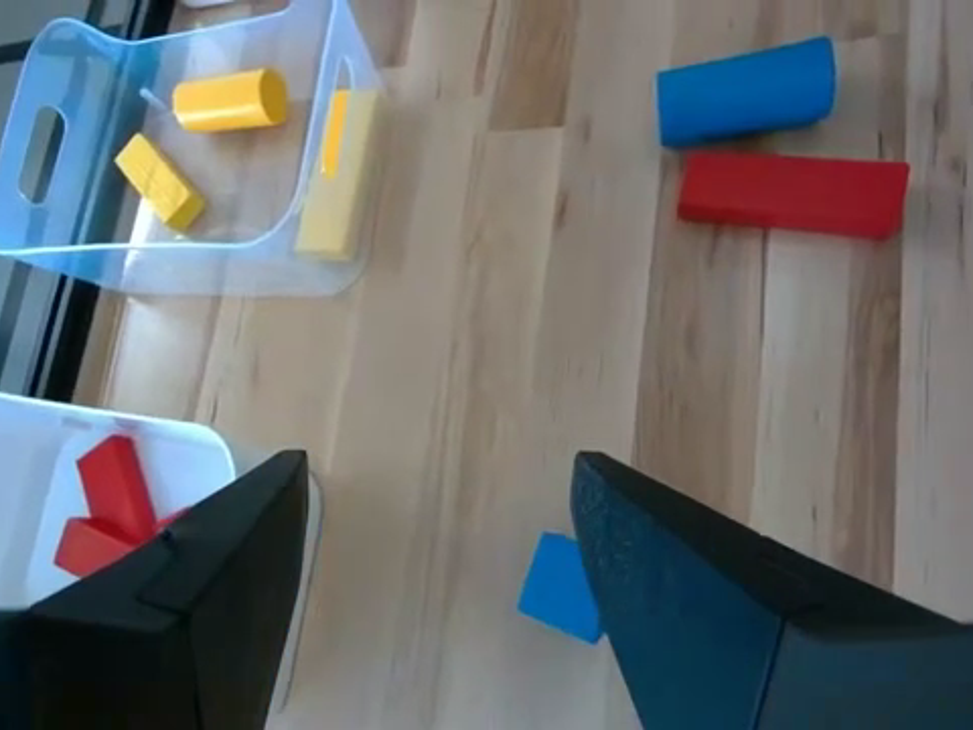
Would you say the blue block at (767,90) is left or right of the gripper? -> right
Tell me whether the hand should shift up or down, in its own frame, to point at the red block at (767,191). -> up
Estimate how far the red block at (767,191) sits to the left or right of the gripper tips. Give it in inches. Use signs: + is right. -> 5.4
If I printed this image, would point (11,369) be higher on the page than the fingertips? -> yep
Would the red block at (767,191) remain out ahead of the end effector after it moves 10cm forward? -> yep
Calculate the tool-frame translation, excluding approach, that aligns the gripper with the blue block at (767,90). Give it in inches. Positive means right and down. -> 5.4, -2.8
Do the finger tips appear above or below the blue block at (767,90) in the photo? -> below
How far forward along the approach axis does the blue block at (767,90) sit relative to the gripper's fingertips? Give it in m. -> 0.180
